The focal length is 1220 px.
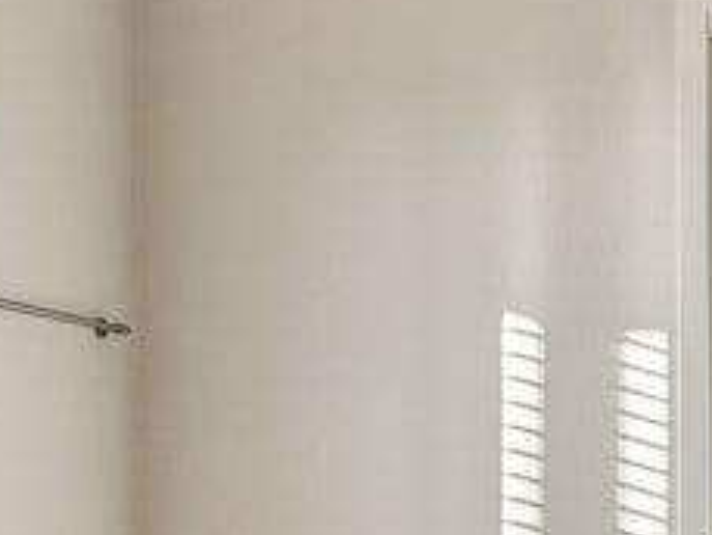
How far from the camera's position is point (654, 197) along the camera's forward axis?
2.82 metres

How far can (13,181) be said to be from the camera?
2452 mm

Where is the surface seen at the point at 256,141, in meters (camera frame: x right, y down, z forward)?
(-0.22, -0.29, 3.00)

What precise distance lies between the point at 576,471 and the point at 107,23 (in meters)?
1.44

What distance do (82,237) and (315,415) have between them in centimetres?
64

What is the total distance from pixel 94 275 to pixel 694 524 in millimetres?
1433

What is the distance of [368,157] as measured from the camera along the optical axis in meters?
2.95

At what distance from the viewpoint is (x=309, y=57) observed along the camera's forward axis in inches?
118

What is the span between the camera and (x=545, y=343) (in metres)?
2.83

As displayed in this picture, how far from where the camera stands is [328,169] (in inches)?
117

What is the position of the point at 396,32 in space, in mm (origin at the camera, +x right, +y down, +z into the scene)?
(106, -542, 2966)

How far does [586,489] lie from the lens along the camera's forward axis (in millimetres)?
2775

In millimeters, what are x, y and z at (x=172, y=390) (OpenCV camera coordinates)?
(-418, 294, 2978)

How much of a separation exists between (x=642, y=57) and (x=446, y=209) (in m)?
0.58

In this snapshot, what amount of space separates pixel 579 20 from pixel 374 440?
110 cm

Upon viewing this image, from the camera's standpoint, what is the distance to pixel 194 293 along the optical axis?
2.99 metres

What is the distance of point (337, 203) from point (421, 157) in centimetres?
22

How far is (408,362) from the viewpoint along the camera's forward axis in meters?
2.88
